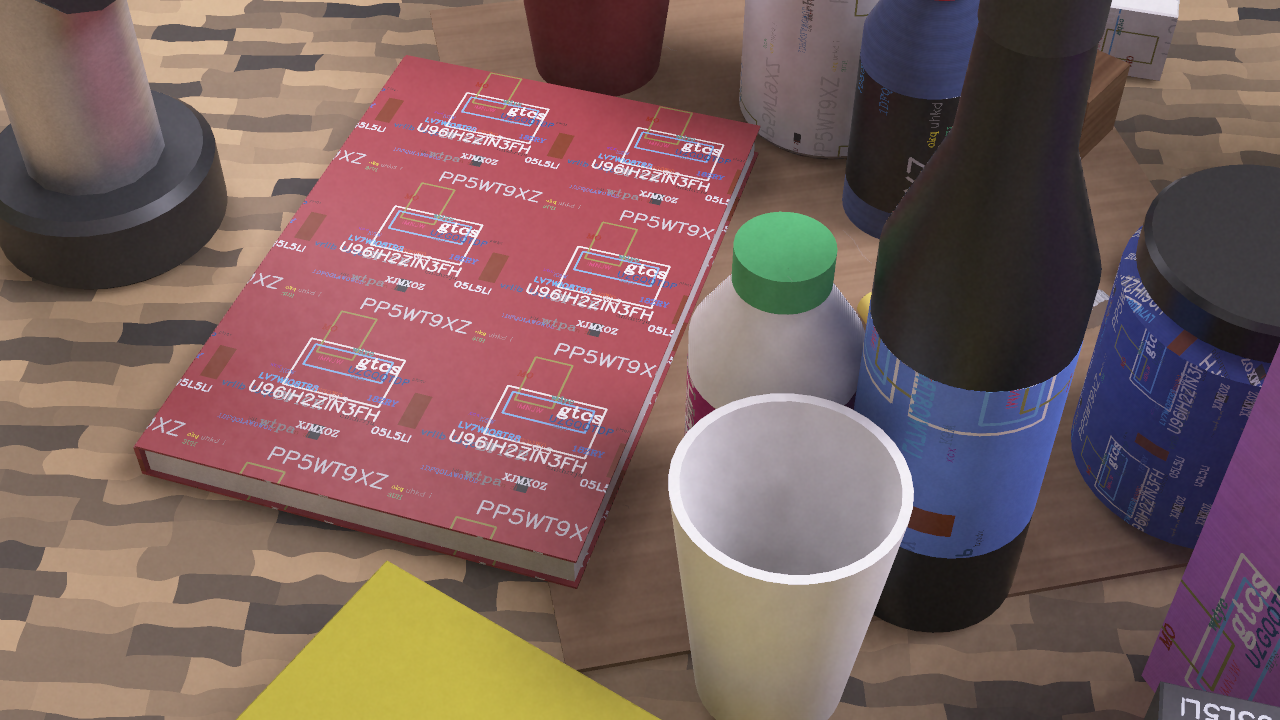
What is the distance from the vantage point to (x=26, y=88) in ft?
1.921

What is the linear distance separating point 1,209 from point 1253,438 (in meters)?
0.450

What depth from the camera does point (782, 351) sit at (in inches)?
18.80

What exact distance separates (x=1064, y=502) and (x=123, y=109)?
0.367m

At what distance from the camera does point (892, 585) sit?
0.515m

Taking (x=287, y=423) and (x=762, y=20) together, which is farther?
(x=762, y=20)

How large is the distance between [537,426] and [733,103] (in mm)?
215

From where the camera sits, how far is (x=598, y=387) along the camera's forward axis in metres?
0.578

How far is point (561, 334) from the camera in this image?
1.955 ft

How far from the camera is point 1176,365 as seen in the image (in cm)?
49.6

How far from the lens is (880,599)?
52.3 cm

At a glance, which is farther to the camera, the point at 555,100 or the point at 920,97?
the point at 555,100

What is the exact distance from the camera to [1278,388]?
0.413 metres

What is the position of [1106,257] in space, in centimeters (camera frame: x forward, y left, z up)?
(64.8, -18.4, 4.1)

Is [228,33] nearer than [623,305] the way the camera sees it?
No

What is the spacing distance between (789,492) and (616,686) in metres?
0.085

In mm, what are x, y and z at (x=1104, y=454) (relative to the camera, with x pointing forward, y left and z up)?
(545, -154, -31)
